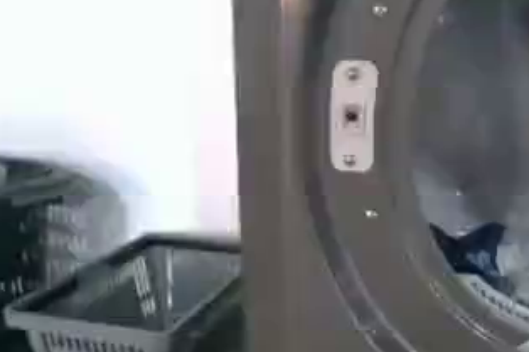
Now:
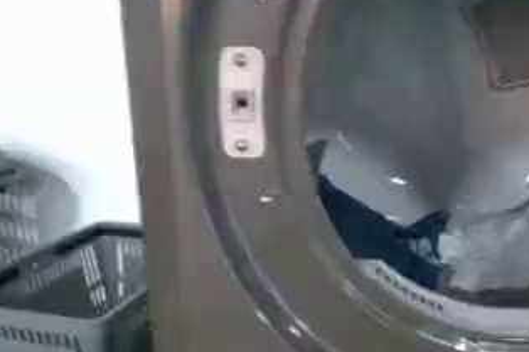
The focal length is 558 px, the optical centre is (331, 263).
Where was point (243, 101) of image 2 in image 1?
[353, 115]
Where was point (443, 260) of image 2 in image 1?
[502, 272]
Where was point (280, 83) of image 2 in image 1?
[391, 97]
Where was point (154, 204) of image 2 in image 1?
[256, 218]
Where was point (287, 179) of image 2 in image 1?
[393, 193]
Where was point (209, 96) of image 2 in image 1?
[321, 110]
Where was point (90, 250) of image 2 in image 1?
[141, 261]
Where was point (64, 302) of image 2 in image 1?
[119, 313]
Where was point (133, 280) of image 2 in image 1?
[185, 291]
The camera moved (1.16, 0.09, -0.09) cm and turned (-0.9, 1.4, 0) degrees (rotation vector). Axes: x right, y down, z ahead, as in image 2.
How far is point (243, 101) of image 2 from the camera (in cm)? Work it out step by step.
Same point in image 1: (353, 115)
Lens distortion: small
Without the rotation = (353, 115) rotated by (0.9, -1.4, 0) degrees = (339, 106)
Parallax in x = 339 - 243 = 96 px
Pixels from centre = 339 - 331 = 8 px
Depth = (focal length * move right - pixels from centre * move ahead) / parallax = (558 * 1.16 - 8 * (-0.09)) / 96 = (647.28 - (-0.72)) / 96 = 648 / 96 = 6.8 cm
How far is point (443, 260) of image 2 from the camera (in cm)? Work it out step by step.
Same point in image 1: (502, 272)
Lens distortion: small
Without the rotation = (502, 272) rotated by (0.9, -1.4, 0) degrees = (487, 263)
Parallax in x = 487 - 443 = 44 px
Pixels from centre = 487 - 331 = 156 px
Depth = (focal length * move right - pixels from centre * move ahead) / parallax = (558 * 1.16 - 156 * (-0.09)) / 44 = (647.28 - (-14.04)) / 44 = 661.32 / 44 = 15.0 cm
